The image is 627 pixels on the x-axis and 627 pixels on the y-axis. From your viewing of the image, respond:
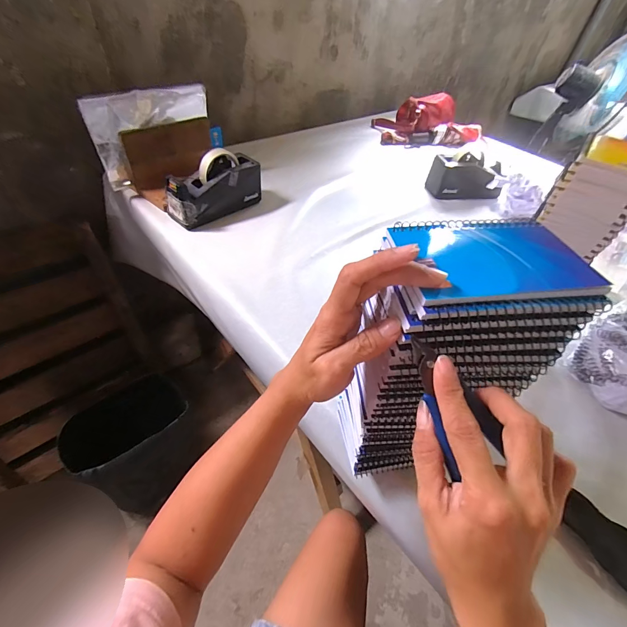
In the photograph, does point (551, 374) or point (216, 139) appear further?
point (216, 139)

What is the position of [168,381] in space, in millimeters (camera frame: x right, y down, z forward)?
(-516, 242, 1185)

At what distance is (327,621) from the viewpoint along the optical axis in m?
0.436

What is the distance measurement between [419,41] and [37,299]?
158.3 cm

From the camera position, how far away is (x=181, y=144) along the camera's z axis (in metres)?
0.763

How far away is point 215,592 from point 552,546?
914mm

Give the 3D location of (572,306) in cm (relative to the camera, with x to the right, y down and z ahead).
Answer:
(16.7, -0.5, 21.5)

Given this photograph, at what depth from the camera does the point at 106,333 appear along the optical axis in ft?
3.398

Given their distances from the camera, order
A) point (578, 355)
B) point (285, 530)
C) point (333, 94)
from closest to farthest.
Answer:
point (578, 355), point (285, 530), point (333, 94)

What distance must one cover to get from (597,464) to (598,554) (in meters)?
0.120

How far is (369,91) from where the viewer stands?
1286mm

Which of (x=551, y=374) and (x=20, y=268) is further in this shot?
(x=20, y=268)

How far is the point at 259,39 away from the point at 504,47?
4.651 feet

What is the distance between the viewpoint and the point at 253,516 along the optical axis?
105.0cm

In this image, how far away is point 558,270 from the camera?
0.235m

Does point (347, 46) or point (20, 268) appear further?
point (347, 46)

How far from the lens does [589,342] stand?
1.737ft

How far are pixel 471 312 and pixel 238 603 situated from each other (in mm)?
1107

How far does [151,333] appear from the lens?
1.196 meters

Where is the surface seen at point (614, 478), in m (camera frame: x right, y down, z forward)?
(0.385, 0.211, 0.426)

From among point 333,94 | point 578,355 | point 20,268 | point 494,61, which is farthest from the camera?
point 494,61

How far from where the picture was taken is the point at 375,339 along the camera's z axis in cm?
22.2

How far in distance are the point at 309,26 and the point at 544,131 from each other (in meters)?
1.186
